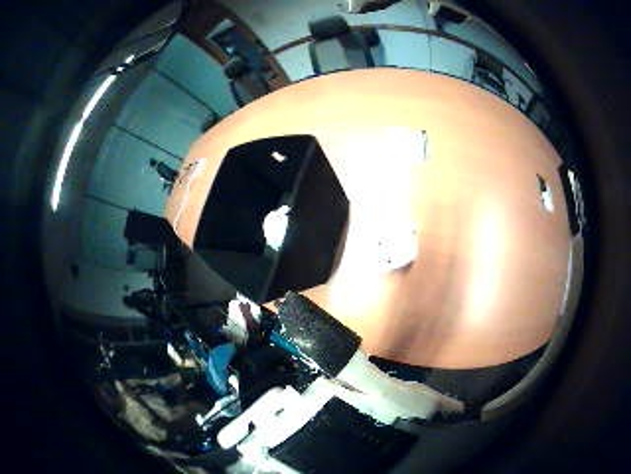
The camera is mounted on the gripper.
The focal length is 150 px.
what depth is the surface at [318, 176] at 0.245m
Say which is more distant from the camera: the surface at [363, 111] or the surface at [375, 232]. the surface at [363, 111]
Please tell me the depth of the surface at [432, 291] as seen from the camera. 0.316m
